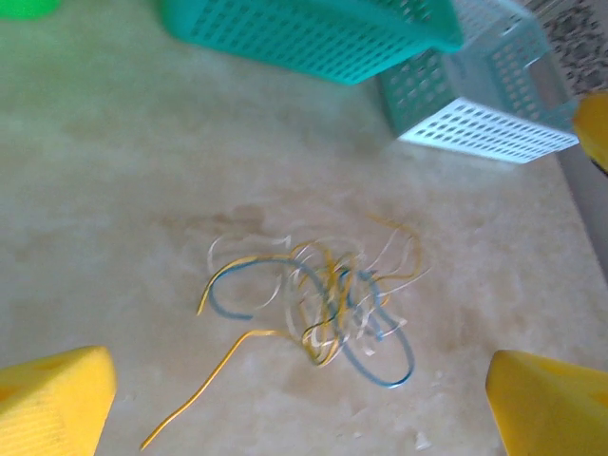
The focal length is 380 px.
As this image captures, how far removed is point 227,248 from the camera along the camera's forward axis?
0.254 meters

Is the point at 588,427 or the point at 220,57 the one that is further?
the point at 220,57

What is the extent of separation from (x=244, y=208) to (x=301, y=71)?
15.7 centimetres

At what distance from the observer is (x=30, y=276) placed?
0.191 meters

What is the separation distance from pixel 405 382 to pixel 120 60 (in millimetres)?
320

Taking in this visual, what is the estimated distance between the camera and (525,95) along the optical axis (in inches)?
21.05

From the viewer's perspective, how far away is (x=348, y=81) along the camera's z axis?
0.367 metres

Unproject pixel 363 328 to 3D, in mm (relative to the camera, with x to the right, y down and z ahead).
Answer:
(51, 76, 291)

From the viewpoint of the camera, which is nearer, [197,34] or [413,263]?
[197,34]

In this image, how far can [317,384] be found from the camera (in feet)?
0.837

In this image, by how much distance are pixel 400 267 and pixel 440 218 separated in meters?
0.093

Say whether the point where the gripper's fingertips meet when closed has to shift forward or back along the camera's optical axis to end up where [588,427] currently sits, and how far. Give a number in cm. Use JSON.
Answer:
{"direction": "back", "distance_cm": 3.0}

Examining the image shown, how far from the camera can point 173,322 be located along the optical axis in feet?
0.721

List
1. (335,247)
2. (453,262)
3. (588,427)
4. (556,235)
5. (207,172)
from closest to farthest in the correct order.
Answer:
(588,427), (207,172), (335,247), (453,262), (556,235)

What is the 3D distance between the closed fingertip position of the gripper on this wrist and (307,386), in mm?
172

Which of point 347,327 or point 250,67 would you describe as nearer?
point 347,327

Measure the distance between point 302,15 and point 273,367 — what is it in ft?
0.789

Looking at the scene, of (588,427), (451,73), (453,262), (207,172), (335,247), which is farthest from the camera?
(453,262)

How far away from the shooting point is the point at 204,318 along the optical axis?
0.755 ft

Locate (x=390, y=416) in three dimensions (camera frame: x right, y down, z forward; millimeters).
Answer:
(70, 138, 277)

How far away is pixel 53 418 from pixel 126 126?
211 millimetres

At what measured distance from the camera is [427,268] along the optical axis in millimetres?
354

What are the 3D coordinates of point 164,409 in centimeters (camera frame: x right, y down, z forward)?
(-7.3, 9.8, 20.2)

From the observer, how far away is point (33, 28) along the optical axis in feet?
0.766

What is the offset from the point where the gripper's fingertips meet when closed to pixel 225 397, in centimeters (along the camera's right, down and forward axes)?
(-4.4, 6.5, 12.7)

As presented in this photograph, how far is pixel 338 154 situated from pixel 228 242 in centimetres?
14.4

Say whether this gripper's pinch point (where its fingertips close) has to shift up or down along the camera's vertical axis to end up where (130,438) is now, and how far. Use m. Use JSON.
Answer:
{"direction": "down", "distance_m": 0.072}
